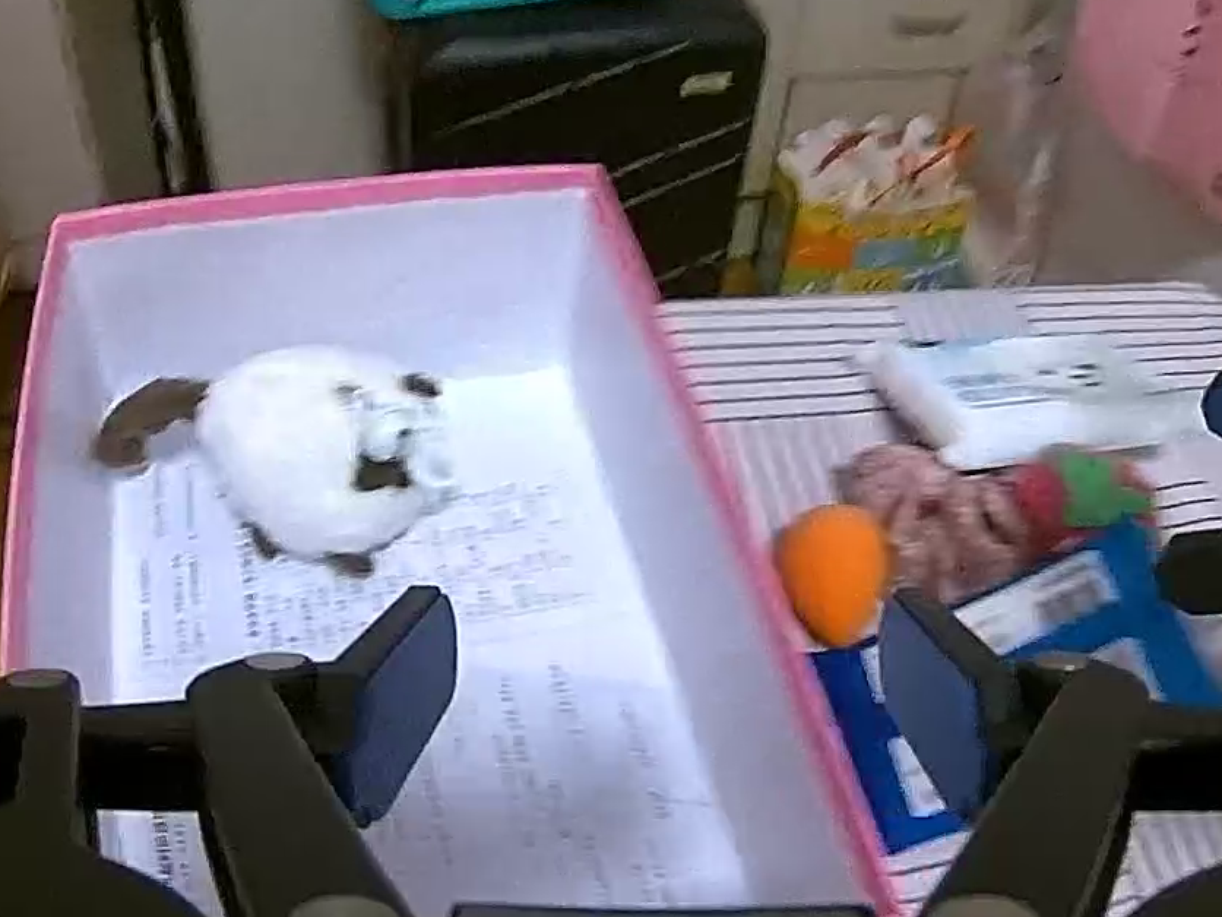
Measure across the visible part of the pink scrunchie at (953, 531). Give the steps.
Physical span ≈ 4.9 cm
Edge pixels: (891, 546), (999, 476)
Span in the image = √((999 - 891)² + (546 - 476)²) = 129 px
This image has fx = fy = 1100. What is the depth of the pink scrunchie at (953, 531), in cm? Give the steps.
Depth = focal length · physical span / span in the image = 1100 · 4.9 / 129 = 41.8 cm
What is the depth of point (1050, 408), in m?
0.440
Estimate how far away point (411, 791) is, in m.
0.335
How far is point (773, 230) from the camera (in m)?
1.449
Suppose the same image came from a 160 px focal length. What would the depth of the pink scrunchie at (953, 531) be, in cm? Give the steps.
Depth = focal length · physical span / span in the image = 160 · 4.9 / 129 = 6.1 cm
